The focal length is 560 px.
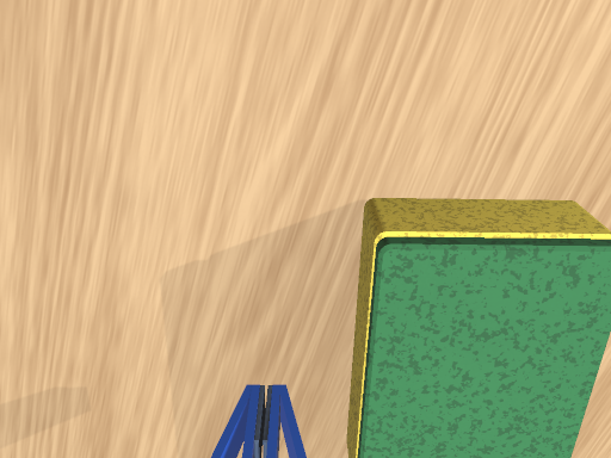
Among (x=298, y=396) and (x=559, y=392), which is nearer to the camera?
(x=559, y=392)

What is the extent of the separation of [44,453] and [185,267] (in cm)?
9.7

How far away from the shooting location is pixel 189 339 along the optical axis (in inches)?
7.26

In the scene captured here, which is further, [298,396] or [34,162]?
[298,396]

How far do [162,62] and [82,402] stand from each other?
0.401 ft

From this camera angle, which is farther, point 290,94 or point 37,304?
point 37,304

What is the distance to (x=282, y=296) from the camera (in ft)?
0.584

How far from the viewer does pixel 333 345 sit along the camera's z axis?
0.187m

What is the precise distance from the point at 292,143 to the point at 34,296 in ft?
0.314

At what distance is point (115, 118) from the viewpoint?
0.500ft

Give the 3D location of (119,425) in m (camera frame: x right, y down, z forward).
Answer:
(-0.067, 0.070, 0.200)

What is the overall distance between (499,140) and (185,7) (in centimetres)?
9.2

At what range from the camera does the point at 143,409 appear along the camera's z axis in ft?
0.647

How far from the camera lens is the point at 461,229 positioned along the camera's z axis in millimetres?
144

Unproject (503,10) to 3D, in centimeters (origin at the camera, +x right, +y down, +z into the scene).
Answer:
(5.0, -5.6, 14.3)

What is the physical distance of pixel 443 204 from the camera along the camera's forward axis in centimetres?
15.9

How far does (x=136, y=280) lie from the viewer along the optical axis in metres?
0.174
